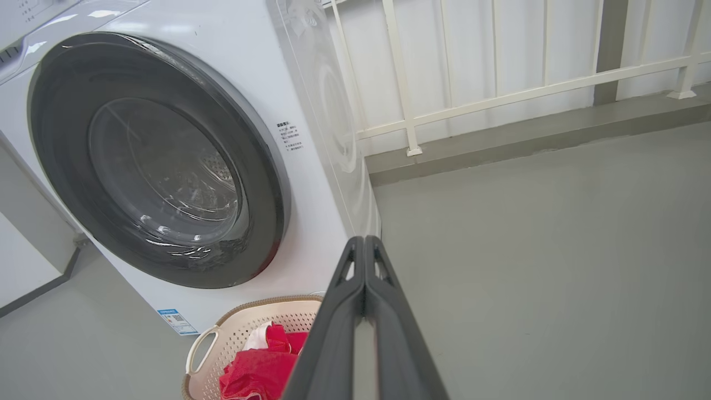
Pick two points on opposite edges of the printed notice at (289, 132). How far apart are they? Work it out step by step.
True size: about 4.8 cm
Edges: (285, 121), (295, 150)
Size in the image = sqrt((295 - 285)^2 + (150 - 121)^2) = 31 px
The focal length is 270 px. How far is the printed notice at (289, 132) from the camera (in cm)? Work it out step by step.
Distance from the camera = focal length * true size / size in the image = 270 * 4.8 / 31 = 41.8 cm
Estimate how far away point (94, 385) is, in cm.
71.9
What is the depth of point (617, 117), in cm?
106.5
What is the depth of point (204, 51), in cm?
38.6
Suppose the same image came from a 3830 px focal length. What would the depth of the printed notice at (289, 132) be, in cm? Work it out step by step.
Distance from the camera = focal length * true size / size in the image = 3830 * 4.8 / 31 = 593.0 cm
